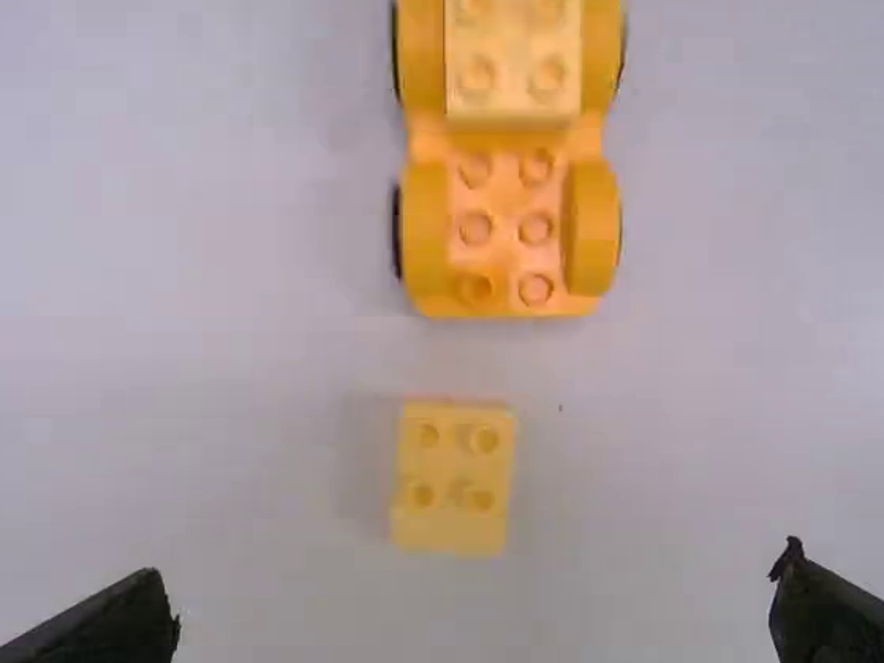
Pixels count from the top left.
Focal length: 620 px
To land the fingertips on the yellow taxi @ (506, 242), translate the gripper ten millimetres to the right, thirty millimetres up and ninety-seven millimetres forward.
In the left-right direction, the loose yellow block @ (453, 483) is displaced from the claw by five millimetres to the left.
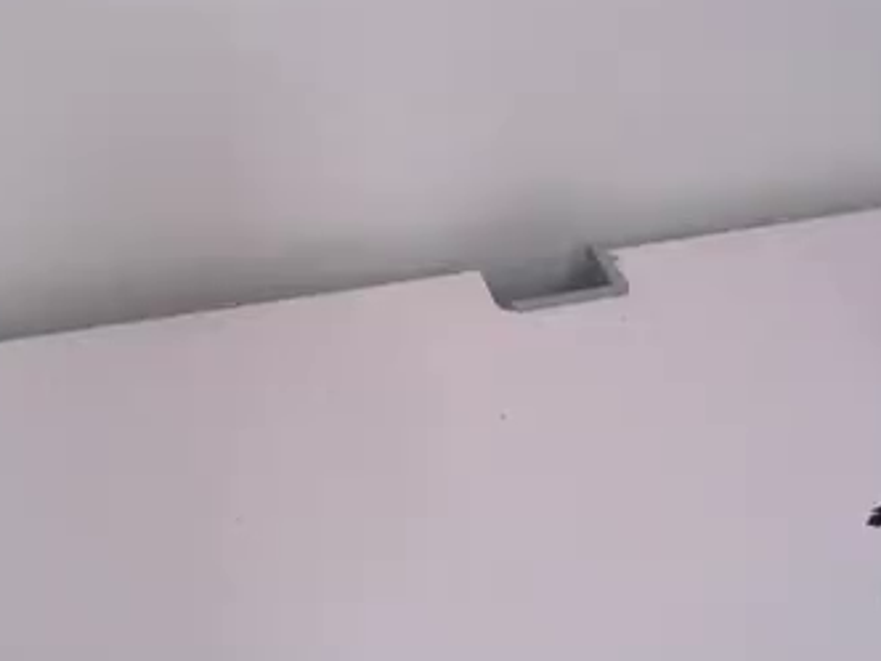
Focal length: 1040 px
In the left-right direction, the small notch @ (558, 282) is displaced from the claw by eighty-six millimetres to the right.
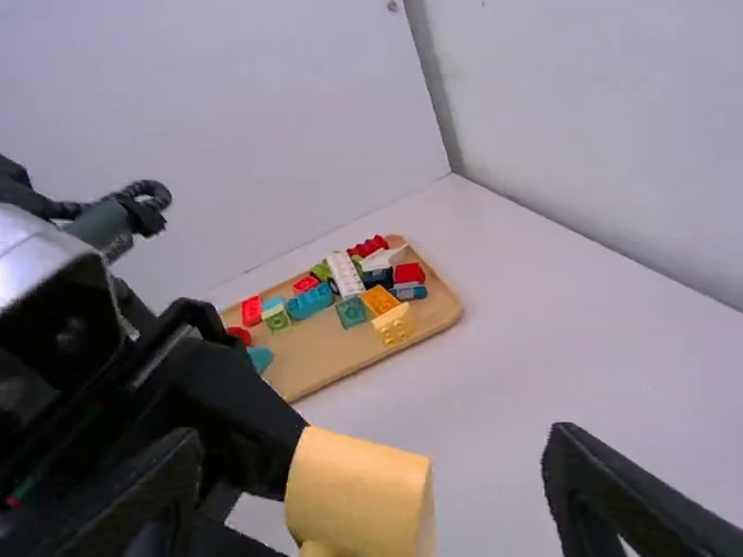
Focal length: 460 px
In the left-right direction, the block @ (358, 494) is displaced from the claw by four millimetres to the left.
